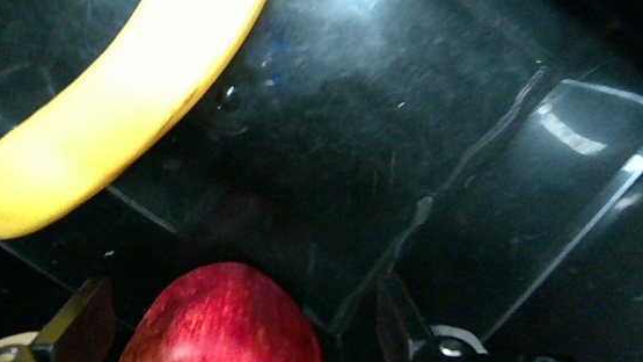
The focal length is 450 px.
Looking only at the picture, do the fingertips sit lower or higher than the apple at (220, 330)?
higher

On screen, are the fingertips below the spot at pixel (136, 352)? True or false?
false

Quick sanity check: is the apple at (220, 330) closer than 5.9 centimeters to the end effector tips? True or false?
true

